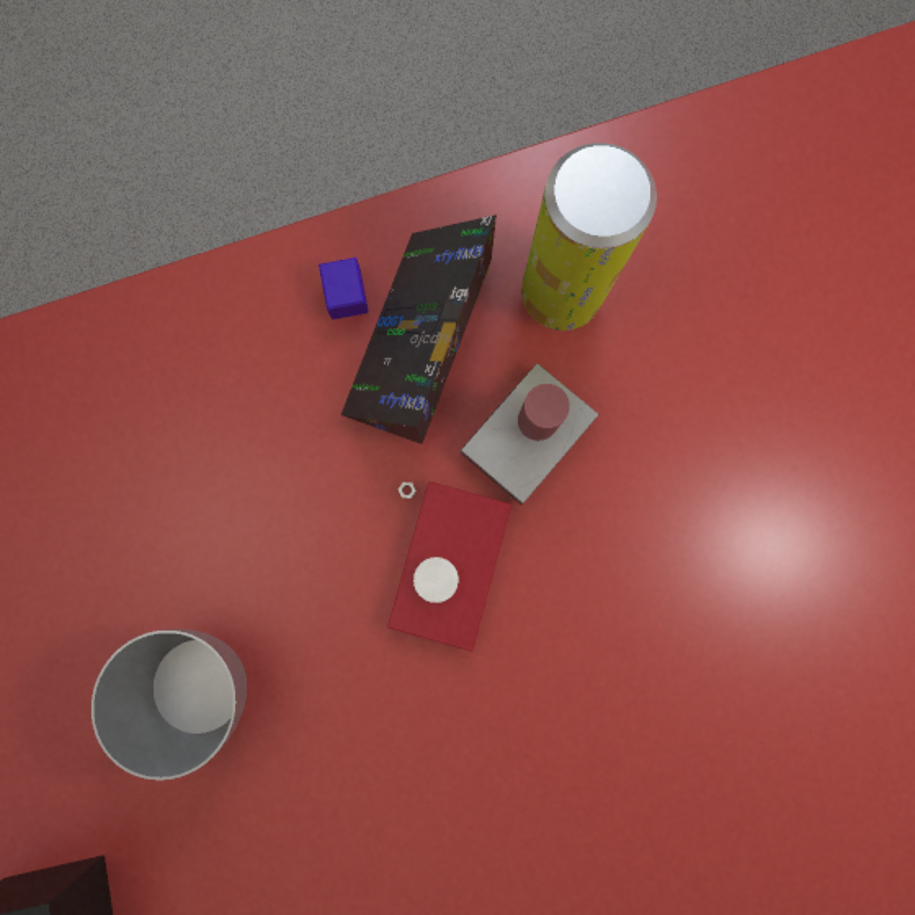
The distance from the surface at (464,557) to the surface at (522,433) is 83 mm.
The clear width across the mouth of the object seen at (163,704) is 74 mm.
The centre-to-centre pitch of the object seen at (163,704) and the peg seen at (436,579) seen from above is 158 mm.
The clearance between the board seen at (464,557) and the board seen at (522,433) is 4 mm.
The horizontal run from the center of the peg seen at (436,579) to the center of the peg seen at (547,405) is 115 mm.
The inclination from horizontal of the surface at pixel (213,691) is 0 deg.
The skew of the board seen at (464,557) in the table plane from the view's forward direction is 15 deg.
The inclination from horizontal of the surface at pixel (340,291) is 0 deg.
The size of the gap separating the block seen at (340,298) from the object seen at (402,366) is 7 mm.
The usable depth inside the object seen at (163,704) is 52 mm.
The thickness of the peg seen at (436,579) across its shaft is 26 mm.
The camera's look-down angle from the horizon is 82 deg.
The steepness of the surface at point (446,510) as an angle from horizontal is 0 deg.
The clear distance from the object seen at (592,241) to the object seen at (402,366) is 24 mm.
